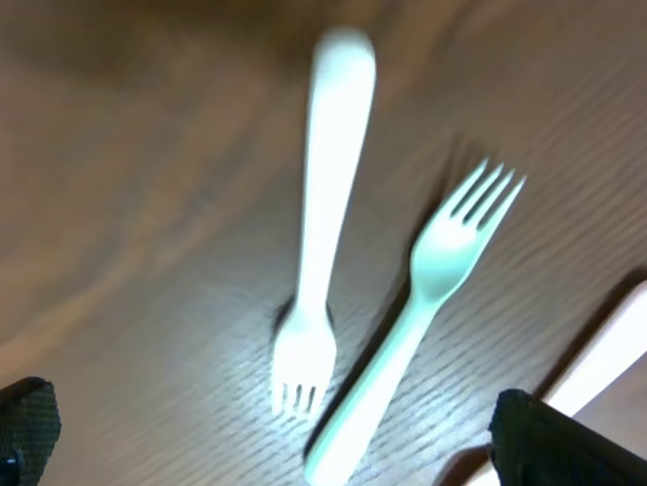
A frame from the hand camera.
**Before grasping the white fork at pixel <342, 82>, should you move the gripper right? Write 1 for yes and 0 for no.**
1

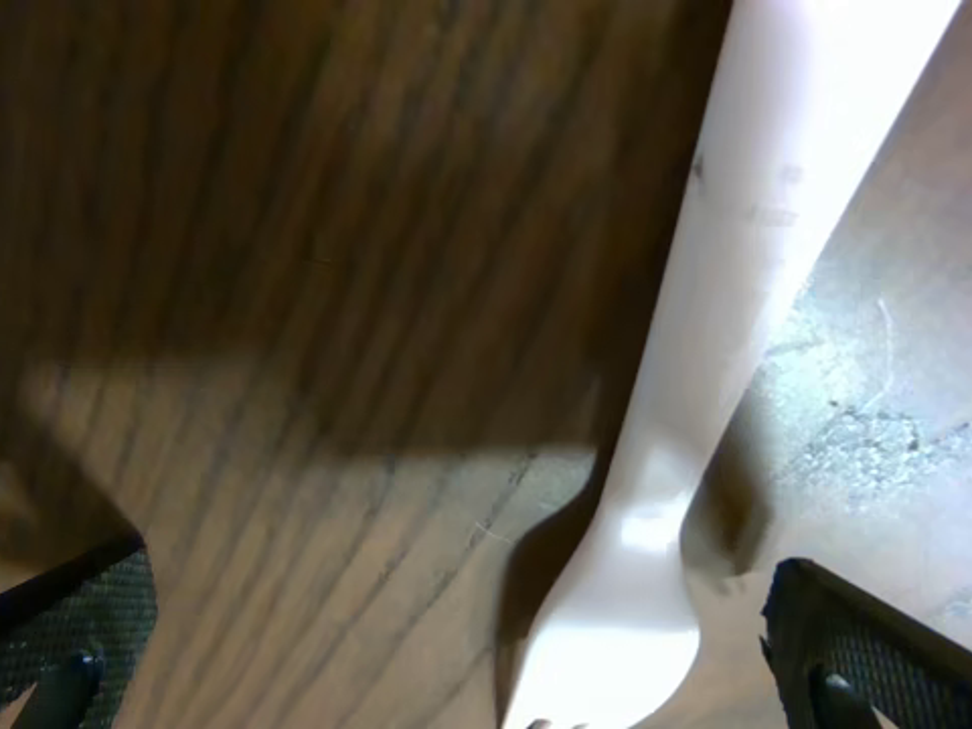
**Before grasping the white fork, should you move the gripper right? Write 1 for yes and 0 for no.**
1

